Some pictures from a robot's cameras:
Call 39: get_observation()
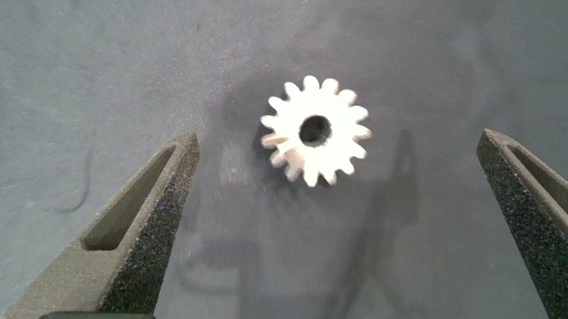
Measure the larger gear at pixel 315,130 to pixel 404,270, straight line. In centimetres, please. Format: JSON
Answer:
{"answer_cm": 10.5}
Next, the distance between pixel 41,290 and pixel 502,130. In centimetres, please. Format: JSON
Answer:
{"answer_cm": 22.0}
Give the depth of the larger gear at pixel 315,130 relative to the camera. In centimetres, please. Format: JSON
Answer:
{"answer_cm": 17.7}
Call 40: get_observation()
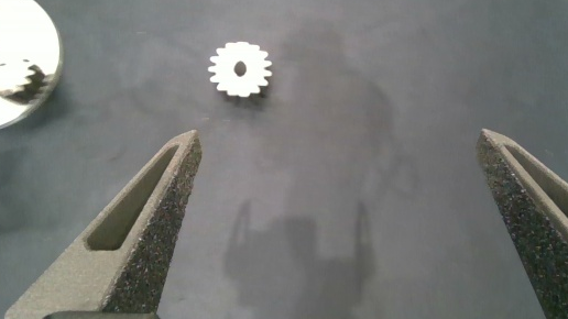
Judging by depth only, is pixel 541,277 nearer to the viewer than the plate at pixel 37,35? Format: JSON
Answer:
{"answer": true}
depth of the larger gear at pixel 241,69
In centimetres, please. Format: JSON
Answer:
{"answer_cm": 32.8}
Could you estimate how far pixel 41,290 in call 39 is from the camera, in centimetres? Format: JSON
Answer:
{"answer_cm": 6.9}
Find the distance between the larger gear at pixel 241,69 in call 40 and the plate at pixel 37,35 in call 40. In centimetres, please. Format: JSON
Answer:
{"answer_cm": 19.3}
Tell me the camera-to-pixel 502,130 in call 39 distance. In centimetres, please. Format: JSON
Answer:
{"answer_cm": 20.0}
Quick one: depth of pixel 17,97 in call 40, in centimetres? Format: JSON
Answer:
{"answer_cm": 32.7}
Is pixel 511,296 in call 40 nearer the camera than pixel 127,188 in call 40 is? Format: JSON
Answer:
{"answer": false}
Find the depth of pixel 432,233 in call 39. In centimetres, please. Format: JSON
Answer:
{"answer_cm": 20.8}
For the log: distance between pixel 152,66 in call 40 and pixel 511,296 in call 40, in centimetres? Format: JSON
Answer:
{"answer_cm": 40.2}
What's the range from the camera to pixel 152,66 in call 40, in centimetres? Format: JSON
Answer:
{"answer_cm": 34.7}
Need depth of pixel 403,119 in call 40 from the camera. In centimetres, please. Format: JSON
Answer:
{"answer_cm": 34.4}
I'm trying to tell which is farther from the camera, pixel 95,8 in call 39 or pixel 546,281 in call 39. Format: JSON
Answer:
{"answer": "pixel 95,8 in call 39"}
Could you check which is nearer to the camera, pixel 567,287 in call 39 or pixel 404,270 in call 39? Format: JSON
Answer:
{"answer": "pixel 567,287 in call 39"}
